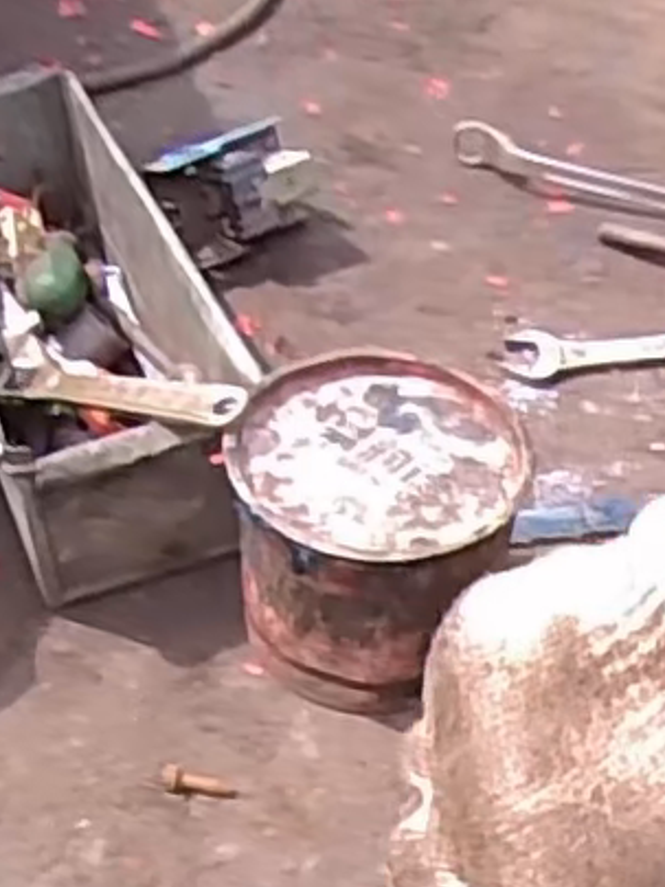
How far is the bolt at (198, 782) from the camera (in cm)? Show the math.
Endpoints: (161, 772), (238, 797)
Real size ≈ 3.4 cm
Size in the image = √((238 − 161)² + (797 − 772)²) = 81 px
Focal length ≈ 1330 px
Depth = focal length × real size ÷ size in the image = 1330 × 3.4 ÷ 81 = 55.8 cm
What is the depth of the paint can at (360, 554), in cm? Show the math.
Endpoints: (376, 349), (376, 715)
Real size ≈ 16.0 cm
Size in the image = 715 − 349 = 366 px
Depth = focal length × real size ÷ size in the image = 1330 × 16.0 ÷ 366 = 58.1 cm
